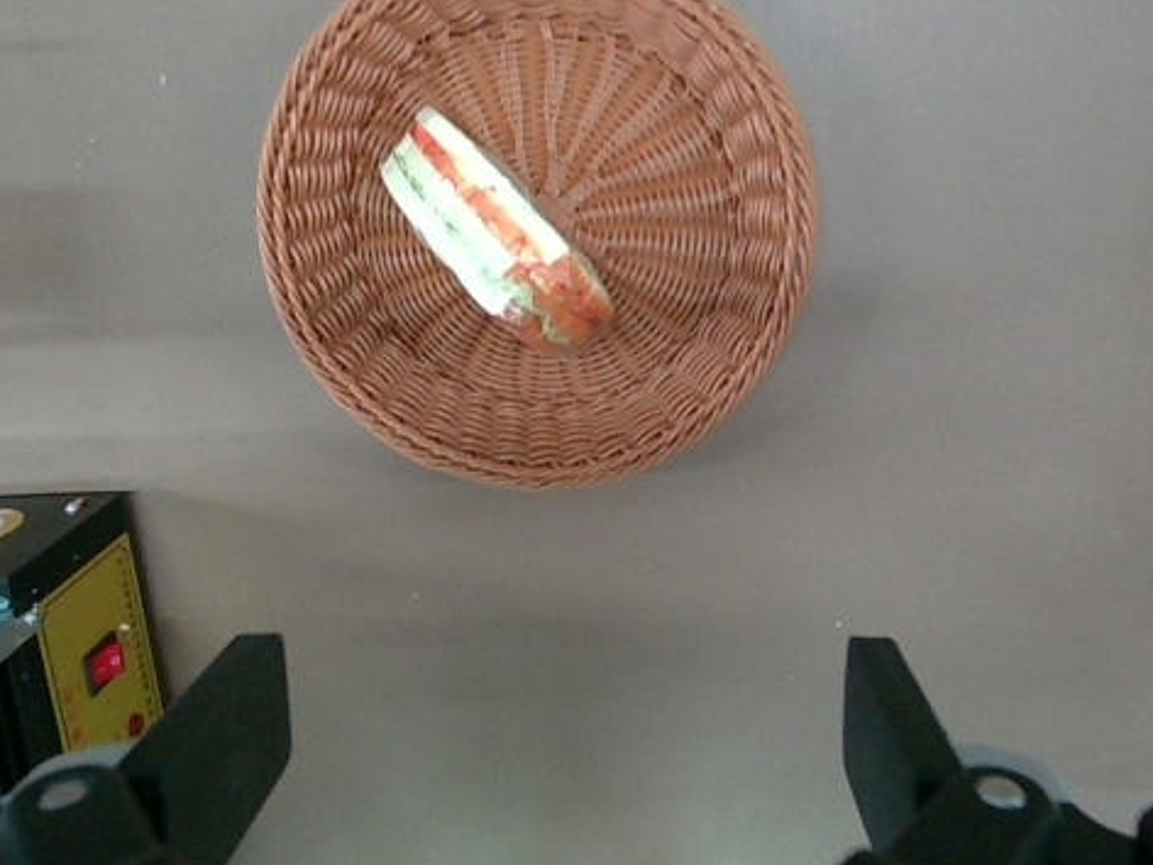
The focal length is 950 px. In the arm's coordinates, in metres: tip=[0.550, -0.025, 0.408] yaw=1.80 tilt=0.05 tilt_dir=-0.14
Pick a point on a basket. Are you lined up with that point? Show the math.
Basket: at (687, 116)
Going straight down, the gripper lands at: (631, 292)
Offset right in the image ≈ 0.032 m
Offset up in the image ≈ 0.099 m
Image right, in the arm's axes = (cos(yaw), sin(yaw)) = (cos(1.80), sin(1.80)) = (-0.227, 0.974)
Image up, in the arm's axes = (-sin(yaw), cos(yaw)) = (-0.974, -0.227)
Move = offset right × image right + offset up × image up = 0.032 × (-0.227, 0.974) + 0.099 × (-0.974, -0.227) = (-0.104, 0.009) m
Target = tip + move = (0.550, -0.025) + (-0.104, 0.009) = (0.446, -0.016) m
Length of the move = √((-0.104)² + 0.009²) = 0.104 m
Lined up (within 0.02 m)? 0.104 ≥ 0.02, so no
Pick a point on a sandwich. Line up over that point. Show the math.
Sandwich: at (497, 233)
Going straight down, the gripper lands at: (631, 292)
Offset right in the image ≈ -0.061 m
Offset up in the image ≈ 0.044 m
Image right, in the arm's axes = (cos(yaw), sin(yaw)) = (cos(1.80), sin(1.80)) = (-0.227, 0.974)
Image up, in the arm's axes = (-sin(yaw), cos(yaw)) = (-0.974, -0.227)
Move = offset right × image right + offset up × image up = -0.061 × (-0.227, 0.974) + 0.044 × (-0.974, -0.227) = (-0.029, -0.069) m
Target = tip + move = (0.550, -0.025) + (-0.029, -0.069) = (0.521, -0.094) m
Length of the move = √((-0.029)² + (-0.069)²) = 0.075 m
Lined up before the move (within 0.02 m)? 0.075 ≥ 0.02, so no
